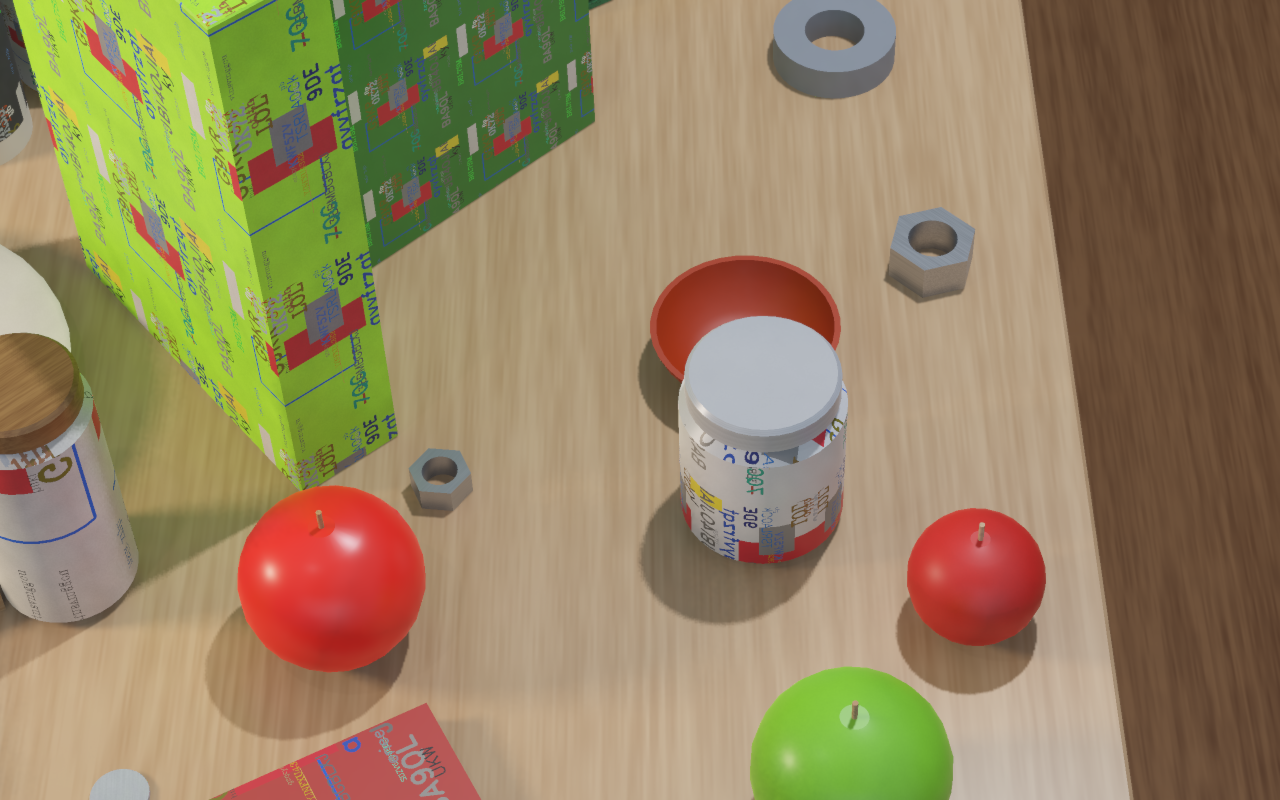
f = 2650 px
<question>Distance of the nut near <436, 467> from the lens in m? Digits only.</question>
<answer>1.25</answer>
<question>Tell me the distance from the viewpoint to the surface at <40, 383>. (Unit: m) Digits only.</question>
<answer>1.11</answer>
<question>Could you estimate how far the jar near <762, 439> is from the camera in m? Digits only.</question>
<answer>1.14</answer>
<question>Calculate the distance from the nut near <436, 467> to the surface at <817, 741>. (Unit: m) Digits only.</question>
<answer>0.27</answer>
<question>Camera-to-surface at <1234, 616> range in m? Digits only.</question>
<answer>2.25</answer>
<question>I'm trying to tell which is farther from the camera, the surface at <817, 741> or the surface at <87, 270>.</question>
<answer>surface at <87, 270></answer>
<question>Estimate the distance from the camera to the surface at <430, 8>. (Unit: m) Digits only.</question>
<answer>1.25</answer>
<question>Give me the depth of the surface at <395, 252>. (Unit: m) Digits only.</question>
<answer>1.34</answer>
